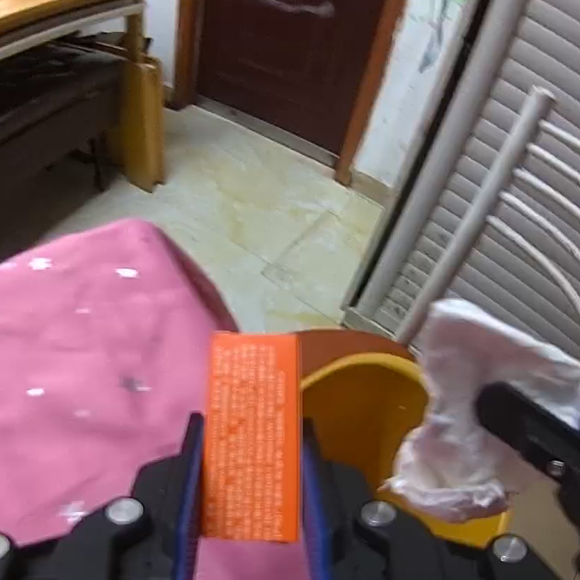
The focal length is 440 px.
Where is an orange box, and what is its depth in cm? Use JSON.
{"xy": [252, 430], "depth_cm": 10.3}
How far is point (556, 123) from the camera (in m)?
0.522
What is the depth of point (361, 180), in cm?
152.4
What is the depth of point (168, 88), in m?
1.725
